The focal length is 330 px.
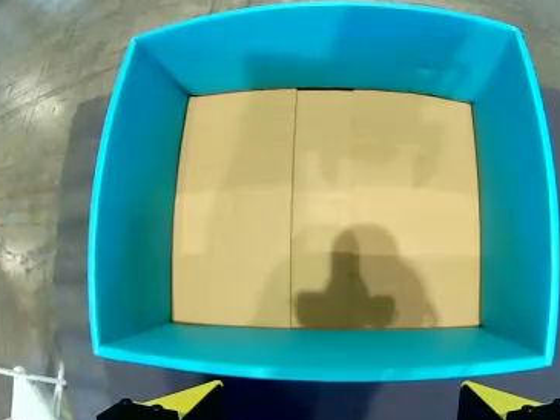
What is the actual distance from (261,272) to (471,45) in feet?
1.05

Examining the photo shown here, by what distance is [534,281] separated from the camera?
0.19m

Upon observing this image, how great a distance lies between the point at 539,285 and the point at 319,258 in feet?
0.71

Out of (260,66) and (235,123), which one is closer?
(260,66)

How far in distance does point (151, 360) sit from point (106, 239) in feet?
0.36

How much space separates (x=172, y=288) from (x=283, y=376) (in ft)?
0.70

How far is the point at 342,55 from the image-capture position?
0.30m

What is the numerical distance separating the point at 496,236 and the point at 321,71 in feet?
0.84

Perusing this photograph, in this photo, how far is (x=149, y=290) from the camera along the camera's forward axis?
0.32 meters

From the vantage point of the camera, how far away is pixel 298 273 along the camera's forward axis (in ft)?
1.11

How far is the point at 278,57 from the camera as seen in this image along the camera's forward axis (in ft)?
1.05

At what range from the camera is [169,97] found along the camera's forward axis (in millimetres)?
358

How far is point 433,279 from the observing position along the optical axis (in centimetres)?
31.0

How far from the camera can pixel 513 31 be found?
0.672 feet

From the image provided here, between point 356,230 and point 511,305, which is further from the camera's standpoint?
point 356,230

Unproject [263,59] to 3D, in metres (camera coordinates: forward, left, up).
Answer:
(0.324, 0.024, 0.163)

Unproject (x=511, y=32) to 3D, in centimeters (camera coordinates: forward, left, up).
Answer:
(20.8, -19.3, 17.5)

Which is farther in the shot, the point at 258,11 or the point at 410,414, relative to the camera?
the point at 410,414

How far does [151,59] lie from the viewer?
0.31 metres

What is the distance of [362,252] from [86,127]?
1.519 feet

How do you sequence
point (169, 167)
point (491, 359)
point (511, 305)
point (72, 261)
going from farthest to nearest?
point (72, 261)
point (169, 167)
point (511, 305)
point (491, 359)

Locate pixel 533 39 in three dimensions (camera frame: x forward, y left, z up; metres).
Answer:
(1.073, -1.147, 0.930)

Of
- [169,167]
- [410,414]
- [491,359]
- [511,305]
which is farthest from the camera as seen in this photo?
[169,167]
